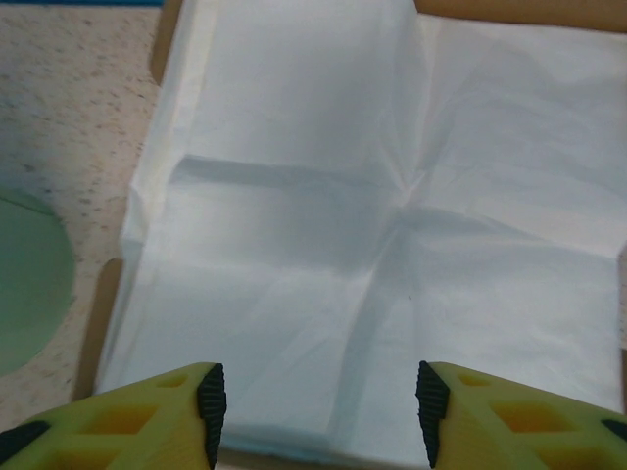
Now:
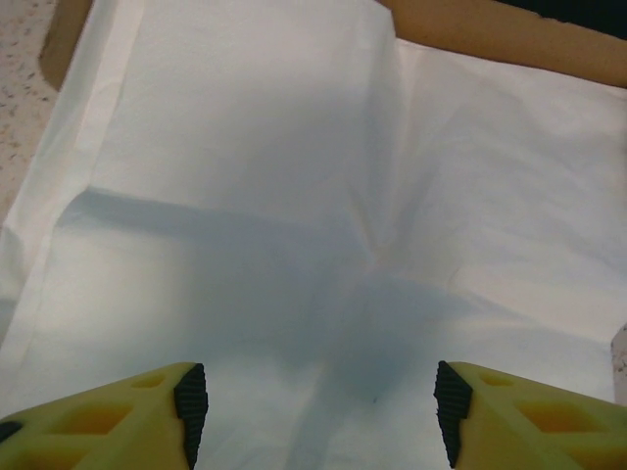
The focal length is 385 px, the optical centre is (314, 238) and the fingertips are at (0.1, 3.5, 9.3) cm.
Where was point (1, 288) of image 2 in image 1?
[132, 234]
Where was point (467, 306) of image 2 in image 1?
[484, 228]
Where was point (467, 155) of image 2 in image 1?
[482, 106]
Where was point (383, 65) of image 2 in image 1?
[406, 38]
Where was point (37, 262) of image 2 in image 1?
[155, 213]
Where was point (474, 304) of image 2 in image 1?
[490, 226]
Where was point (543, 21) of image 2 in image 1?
out of view
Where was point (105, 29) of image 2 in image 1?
[189, 35]
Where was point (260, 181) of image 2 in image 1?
[311, 140]
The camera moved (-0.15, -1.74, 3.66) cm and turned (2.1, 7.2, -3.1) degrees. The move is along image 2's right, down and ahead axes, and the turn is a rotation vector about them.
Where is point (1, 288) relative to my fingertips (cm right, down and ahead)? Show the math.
In image 1: (132, 234)
Lens distortion: small
With the camera's turn undone = (132, 234) rotated by (-2.1, -7.2, 3.1) degrees = (69, 236)
Parallax in x = 69 - 1 = 68 px
Pixels from centre = 69 - 314 = -245 px
Depth = (focal length · move right - pixels from centre · move ahead) / parallax = (385 · (-0.15) - (-245) · 3.66) / 68 = (-57.75 - (-896.7)) / 68 = 838.95 / 68 = 12.3 cm
Right of the camera ≈ -10.2 cm
Down from the camera ≈ 1.6 cm
From the fingertips = (right, down, depth) - fingertips = (-10.2, 1.6, 12.3) - (0.1, 3.5, 9.3) = (-10.3, -1.9, 3.0) cm
If I closed now, would that point be between the fingertips? no
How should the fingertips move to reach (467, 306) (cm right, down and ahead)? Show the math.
In image 1: (484, 228)
Lens distortion: small
With the camera's turn undone = (484, 228) rotated by (-2.1, -7.2, 3.1) degrees = (429, 250)
Parallax in y = 250 - 306 = -56 px
Pixels from centre = 250 - 238 = 12 px
Depth = (focal length · move down - pixels from centre · move ahead) / parallax = (385 · (-1.74) - 12 · 3.66) / (-56) = (-669.9 - 43.92) / (-56) = -713.82 / (-56) = 12.7 cm
Right of the camera = (x - centre x) · depth / focal length = (467 - 314) · 12.7 / 385 = 5.0 cm
Down from the camera = (y - centre y) · depth / focal length = (306 - 238) · 12.7 / 385 = 2.2 cm
From the fingertips = (right, down, depth) - fingertips = (5.0, 2.2, 12.7) - (0.1, 3.5, 9.3) = (4.9, -1.3, 3.4) cm
If I closed now, would that point be between the fingertips? no
